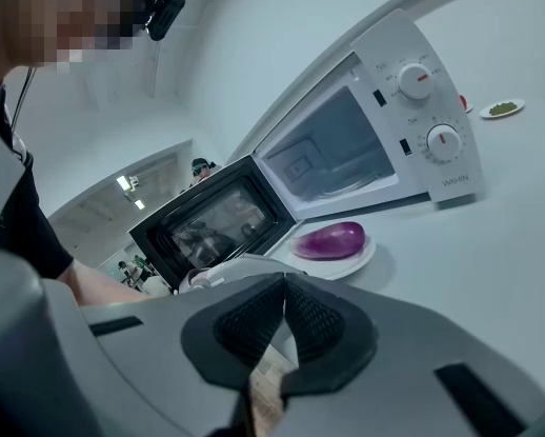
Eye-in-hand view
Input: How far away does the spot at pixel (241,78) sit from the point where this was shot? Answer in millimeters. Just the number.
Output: 1269
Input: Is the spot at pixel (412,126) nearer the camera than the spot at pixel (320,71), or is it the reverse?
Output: spot at pixel (412,126)
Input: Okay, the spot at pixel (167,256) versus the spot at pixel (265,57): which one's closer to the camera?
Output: spot at pixel (167,256)
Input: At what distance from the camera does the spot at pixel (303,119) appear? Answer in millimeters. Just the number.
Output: 256
